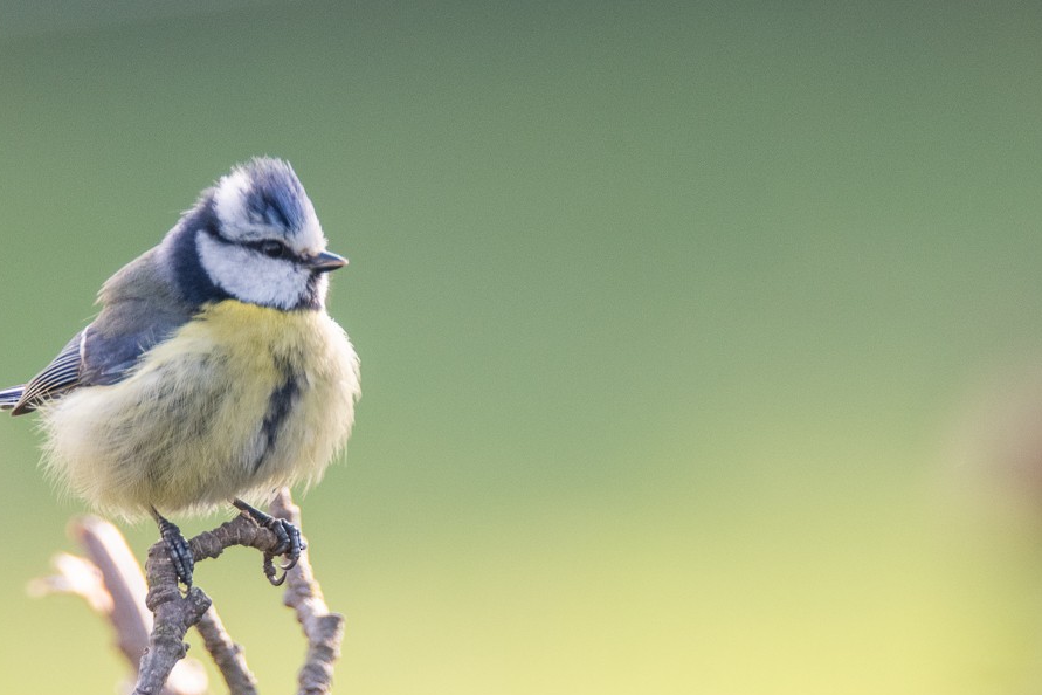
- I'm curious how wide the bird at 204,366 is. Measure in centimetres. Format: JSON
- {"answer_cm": 5.5}
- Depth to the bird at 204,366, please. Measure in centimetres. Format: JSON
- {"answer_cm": 46.8}
